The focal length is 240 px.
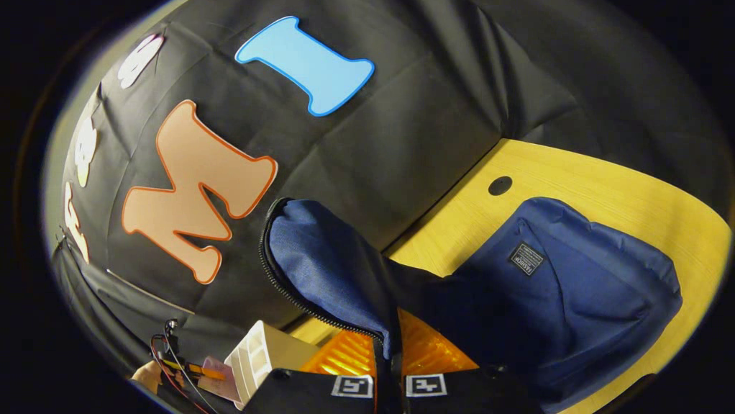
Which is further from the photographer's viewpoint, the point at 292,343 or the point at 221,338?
the point at 221,338

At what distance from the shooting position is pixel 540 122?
0.445 meters

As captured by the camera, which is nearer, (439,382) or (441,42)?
(439,382)

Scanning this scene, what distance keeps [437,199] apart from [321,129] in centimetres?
30.9

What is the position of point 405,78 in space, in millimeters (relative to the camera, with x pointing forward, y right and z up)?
(398, 71, 297)

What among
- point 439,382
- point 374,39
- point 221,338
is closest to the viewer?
point 439,382

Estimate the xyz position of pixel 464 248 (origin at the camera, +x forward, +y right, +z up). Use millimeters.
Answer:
(384, 176, -84)

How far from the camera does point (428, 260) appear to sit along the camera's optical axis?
1.413ft

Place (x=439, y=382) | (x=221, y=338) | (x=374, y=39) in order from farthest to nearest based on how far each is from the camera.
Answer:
(x=221, y=338)
(x=374, y=39)
(x=439, y=382)

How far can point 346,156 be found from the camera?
1.420ft

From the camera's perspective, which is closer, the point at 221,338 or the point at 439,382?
the point at 439,382

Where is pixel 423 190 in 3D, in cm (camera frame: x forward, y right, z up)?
(49.4, 12.4, 4.2)

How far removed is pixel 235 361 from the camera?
35.0 cm

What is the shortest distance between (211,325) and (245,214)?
1.428ft

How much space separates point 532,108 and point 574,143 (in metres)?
0.154

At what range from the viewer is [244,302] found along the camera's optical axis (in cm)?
50.1

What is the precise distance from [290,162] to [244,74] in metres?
0.244

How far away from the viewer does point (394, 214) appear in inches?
19.64

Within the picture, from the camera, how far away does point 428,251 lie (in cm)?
45.0

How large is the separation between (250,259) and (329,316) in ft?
1.409

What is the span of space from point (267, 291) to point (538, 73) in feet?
3.042

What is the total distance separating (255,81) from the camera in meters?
0.355

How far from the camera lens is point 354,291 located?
108mm
